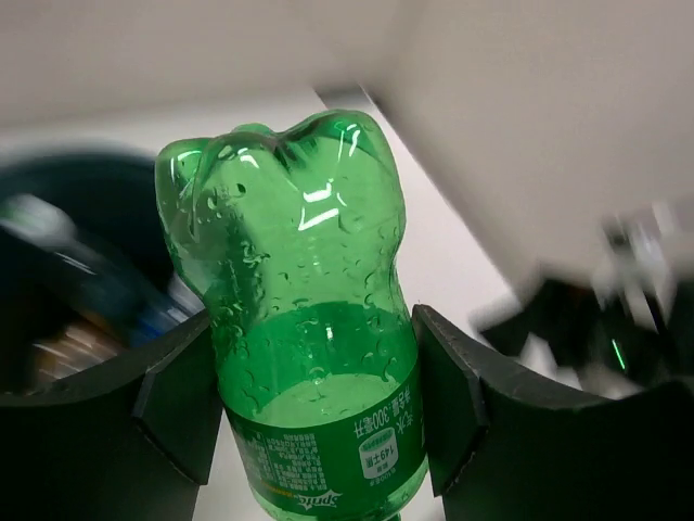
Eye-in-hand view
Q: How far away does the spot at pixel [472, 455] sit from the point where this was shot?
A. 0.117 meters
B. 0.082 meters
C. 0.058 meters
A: B
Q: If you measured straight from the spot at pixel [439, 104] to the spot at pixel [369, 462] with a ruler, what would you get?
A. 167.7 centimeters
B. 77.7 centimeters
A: B
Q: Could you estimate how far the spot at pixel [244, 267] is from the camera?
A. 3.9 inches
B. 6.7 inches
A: A
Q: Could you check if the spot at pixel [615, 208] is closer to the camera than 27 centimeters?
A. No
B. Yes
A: A
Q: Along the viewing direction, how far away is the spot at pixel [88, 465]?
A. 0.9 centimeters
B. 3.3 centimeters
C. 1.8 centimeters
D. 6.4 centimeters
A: D
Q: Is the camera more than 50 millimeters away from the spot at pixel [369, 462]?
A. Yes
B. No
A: A
